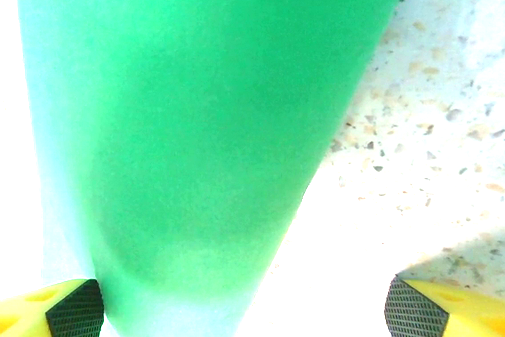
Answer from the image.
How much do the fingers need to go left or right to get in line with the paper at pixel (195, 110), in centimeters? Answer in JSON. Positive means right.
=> {"right_cm": -1.1}
